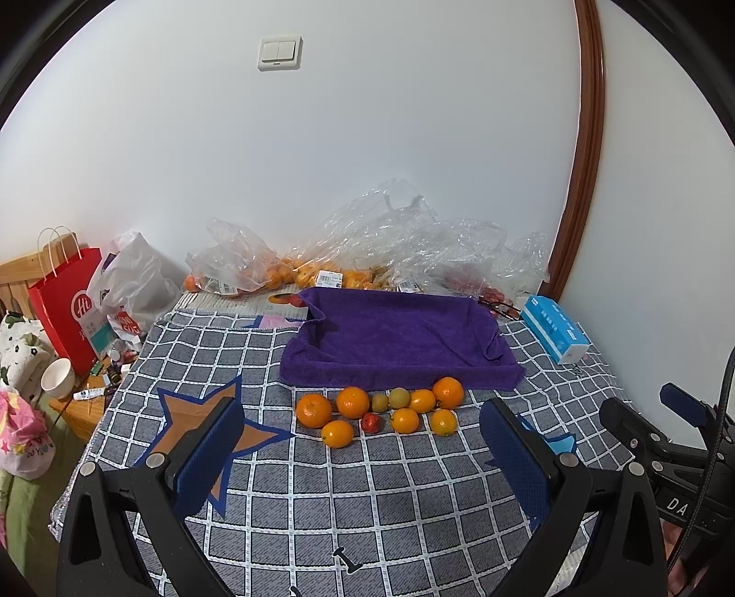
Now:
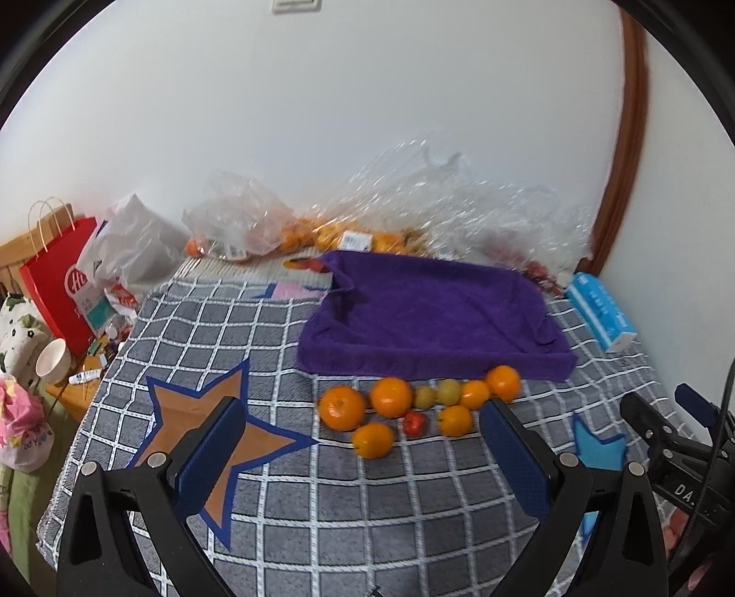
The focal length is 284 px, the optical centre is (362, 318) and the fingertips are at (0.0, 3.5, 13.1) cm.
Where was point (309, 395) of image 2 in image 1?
[289, 401]
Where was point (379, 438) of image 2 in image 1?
[342, 432]
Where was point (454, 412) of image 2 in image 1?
[403, 414]
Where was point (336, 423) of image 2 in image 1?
[308, 420]
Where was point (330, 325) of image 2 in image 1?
[305, 347]
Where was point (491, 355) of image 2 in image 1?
[440, 369]
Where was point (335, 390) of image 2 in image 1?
[308, 396]
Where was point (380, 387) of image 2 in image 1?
[343, 394]
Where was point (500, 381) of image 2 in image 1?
[443, 390]
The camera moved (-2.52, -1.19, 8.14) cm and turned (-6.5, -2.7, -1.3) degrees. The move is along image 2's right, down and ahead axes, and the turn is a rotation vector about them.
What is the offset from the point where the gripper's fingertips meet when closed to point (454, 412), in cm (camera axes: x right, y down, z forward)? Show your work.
Same point in image 1: (403, 414)
Lens distortion: too large to triangulate
Depth by eye: about 24.5 cm
Right of the camera: about 8.6 cm
Down from the camera: about 8.8 cm
From the fingertips = (right, down, depth) - fingertips = (8.6, 8.8, 24.5) - (0.0, 3.5, 13.1) = (8.6, 5.3, 11.4) cm
Would closing now pinch that exact spot? no
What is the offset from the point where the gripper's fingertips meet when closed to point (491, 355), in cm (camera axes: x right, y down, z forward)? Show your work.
Same point in image 1: (440, 369)
Lens distortion: too large to triangulate
Depth by eye: about 29.1 cm
Right of the camera: about 14.4 cm
Down from the camera: about 4.1 cm
From the fingertips = (right, down, depth) - fingertips = (14.4, 4.1, 29.1) - (0.0, 3.5, 13.1) = (14.4, 0.6, 16.0) cm
Would closing now pinch that exact spot? no
